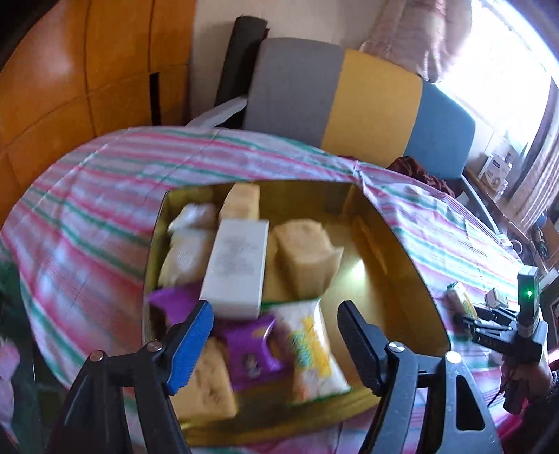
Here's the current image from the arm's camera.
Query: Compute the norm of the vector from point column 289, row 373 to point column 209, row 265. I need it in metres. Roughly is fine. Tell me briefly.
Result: roughly 0.12 m
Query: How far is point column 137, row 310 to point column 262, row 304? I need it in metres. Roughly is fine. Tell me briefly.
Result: Somewhere around 0.14 m.
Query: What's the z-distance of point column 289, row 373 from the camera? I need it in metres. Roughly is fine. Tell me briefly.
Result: The depth is 0.15 m.
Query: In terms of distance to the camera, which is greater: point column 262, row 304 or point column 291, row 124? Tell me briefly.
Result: Point column 291, row 124 is more distant.
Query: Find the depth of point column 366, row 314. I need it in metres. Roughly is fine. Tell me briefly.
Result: Somewhere near 0.22 m.
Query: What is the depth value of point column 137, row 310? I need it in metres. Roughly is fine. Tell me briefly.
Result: Around 0.18 m.
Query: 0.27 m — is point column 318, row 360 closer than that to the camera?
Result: Yep.
